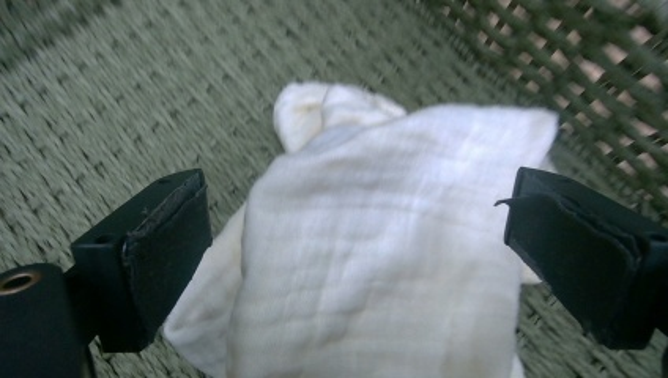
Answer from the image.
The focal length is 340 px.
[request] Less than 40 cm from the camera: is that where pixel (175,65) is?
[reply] Yes.
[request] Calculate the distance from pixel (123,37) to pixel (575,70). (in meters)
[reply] ~0.211 m.
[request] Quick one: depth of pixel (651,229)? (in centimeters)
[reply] ~6.2 cm.
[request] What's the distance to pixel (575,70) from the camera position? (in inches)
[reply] ~5.4 in.
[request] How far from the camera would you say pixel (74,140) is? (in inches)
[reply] ~6.3 in.
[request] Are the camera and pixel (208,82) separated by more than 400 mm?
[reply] No.
